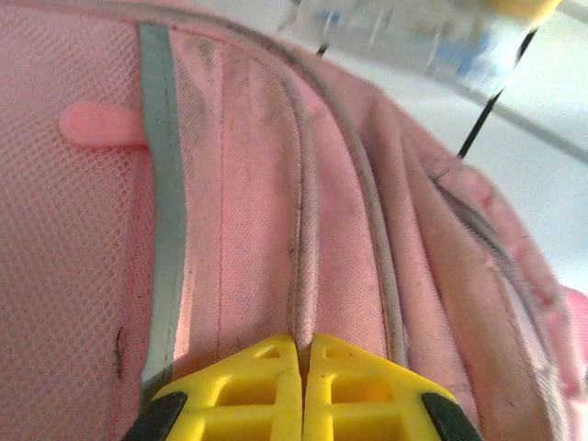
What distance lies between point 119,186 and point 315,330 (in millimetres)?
62

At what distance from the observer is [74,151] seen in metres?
0.091

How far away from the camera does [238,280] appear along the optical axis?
9.5 cm

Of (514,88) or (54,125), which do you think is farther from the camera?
(514,88)

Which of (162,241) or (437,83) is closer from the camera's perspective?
(162,241)

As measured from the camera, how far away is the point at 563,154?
0.201 metres

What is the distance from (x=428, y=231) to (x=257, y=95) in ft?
0.235

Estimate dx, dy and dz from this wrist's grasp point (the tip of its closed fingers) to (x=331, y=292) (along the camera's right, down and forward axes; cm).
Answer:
(0.9, -1.5, 0.6)

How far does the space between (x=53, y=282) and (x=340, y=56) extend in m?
0.193

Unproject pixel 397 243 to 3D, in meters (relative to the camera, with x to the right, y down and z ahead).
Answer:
(0.033, 0.007, 0.115)

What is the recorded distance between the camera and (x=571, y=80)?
217 millimetres

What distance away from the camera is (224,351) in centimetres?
8.7

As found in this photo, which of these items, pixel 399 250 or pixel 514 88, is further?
pixel 514 88

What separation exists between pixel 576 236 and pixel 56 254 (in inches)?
8.94

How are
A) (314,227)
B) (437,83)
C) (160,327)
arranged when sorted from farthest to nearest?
(437,83), (314,227), (160,327)

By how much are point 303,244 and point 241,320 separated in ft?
0.085

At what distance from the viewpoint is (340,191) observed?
116 millimetres

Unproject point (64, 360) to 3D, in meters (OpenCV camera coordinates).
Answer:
(-0.048, 0.029, 0.076)

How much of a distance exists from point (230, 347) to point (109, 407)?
0.028 metres

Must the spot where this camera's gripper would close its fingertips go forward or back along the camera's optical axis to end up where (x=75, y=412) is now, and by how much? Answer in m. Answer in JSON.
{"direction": "back", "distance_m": 0.020}

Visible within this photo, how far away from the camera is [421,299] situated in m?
0.110

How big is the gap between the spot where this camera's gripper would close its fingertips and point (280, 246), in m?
0.029

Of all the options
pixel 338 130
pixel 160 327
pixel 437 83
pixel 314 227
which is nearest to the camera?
pixel 160 327

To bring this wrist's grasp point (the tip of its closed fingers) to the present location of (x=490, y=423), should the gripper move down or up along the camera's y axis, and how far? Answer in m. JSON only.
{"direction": "down", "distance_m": 0.023}

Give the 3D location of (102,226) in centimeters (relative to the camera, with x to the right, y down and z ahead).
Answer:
(-4.6, 0.1, 8.7)

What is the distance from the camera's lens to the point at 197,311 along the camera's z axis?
0.087 m

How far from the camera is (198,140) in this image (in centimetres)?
10.2
